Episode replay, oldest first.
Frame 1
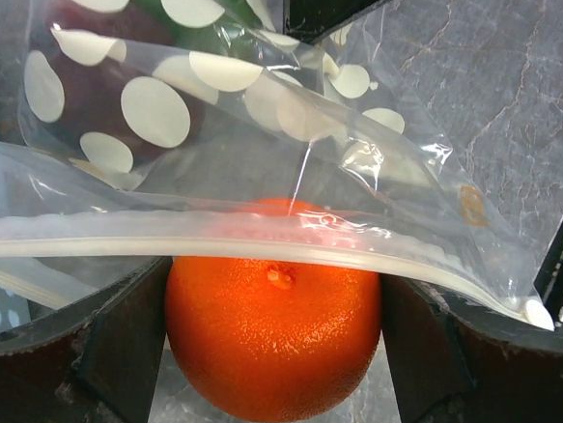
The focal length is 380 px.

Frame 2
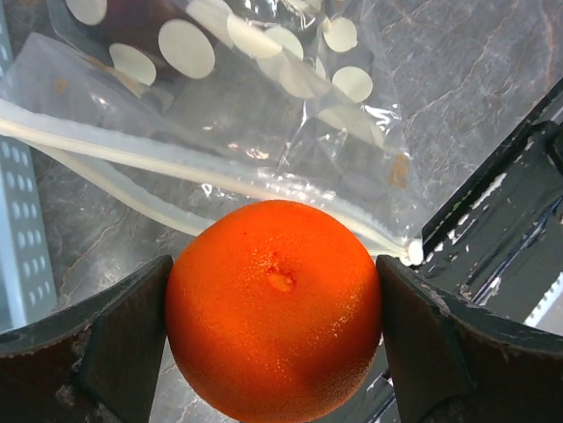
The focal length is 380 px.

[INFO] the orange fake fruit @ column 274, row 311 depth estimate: 4 in
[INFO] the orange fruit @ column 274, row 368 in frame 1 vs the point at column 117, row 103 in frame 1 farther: the point at column 117, row 103 in frame 1
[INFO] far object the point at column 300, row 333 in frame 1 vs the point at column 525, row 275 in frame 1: the point at column 525, row 275 in frame 1
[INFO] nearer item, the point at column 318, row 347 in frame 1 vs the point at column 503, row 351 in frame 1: the point at column 503, row 351 in frame 1
